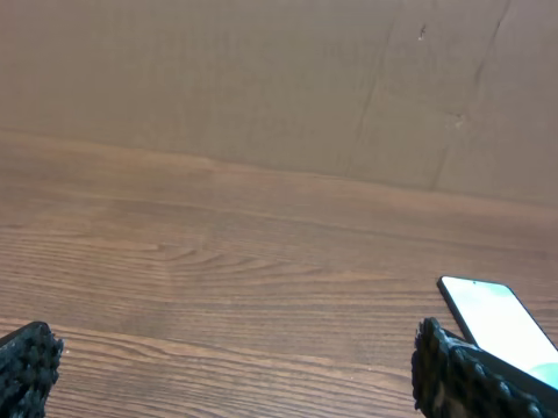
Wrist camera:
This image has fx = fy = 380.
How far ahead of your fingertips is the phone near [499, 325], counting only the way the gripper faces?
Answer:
~190mm
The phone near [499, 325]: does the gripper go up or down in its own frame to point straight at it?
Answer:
down
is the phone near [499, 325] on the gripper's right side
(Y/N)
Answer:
Y
